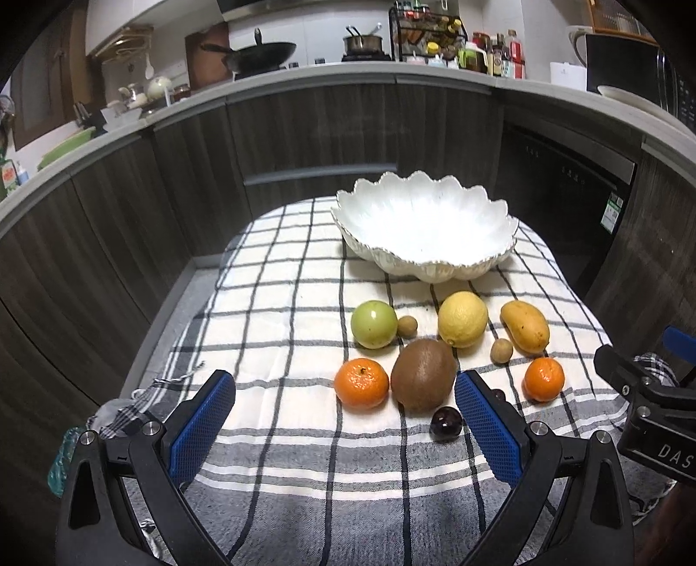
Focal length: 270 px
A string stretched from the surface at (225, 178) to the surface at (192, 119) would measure 29.3 cm.
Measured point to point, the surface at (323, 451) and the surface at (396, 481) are 6.7 cm apart.
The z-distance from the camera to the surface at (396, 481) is 17.7 cm.
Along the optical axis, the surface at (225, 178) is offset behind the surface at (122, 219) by 23.4 cm.
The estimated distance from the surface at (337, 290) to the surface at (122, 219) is 88.2 cm.
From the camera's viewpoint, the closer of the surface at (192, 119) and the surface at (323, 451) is the surface at (323, 451).
